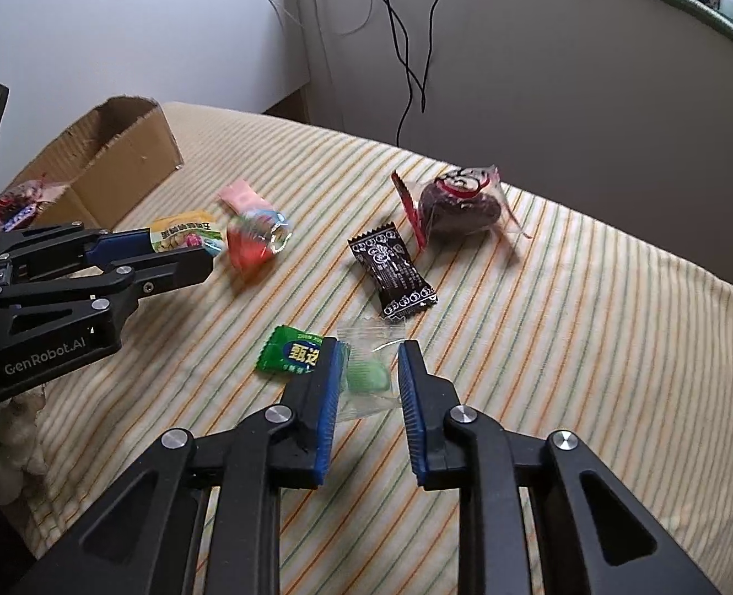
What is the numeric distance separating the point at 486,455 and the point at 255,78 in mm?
631

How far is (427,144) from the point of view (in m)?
0.562

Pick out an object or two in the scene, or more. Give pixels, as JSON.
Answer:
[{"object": "clear green candy", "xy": [368, 373]}]

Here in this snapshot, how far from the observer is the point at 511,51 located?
0.348 metres

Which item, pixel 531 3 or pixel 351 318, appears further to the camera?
pixel 531 3

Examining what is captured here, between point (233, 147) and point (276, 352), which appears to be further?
point (233, 147)

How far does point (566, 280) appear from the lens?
16.7 cm

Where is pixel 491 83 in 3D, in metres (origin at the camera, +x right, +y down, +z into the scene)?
(0.189, -0.313, 0.406)

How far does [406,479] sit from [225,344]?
0.364ft

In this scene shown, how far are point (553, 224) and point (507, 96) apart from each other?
346 millimetres

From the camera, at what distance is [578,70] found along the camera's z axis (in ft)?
1.028

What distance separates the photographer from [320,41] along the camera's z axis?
0.492 meters

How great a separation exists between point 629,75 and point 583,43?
0.076 metres

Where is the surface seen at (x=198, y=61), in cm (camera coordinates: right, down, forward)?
(-25.8, -34.9, 37.3)

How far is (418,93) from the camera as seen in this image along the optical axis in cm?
49.2

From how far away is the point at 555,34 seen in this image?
0.956 feet

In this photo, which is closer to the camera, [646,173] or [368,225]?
[368,225]

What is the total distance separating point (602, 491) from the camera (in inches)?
2.03
